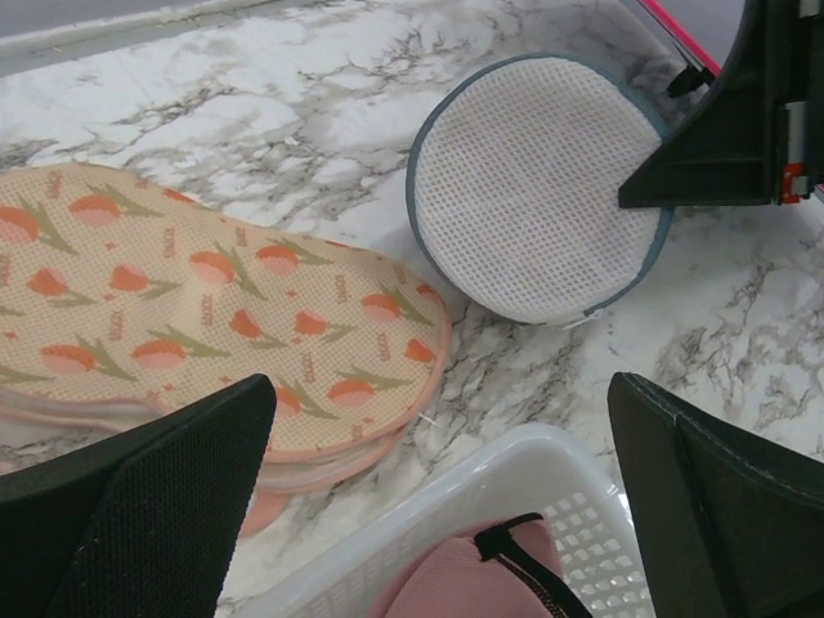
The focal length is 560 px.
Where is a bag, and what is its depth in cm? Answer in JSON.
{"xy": [534, 206], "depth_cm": 34.8}
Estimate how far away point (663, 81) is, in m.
0.68
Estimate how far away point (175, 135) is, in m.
0.44
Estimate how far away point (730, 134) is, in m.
0.29
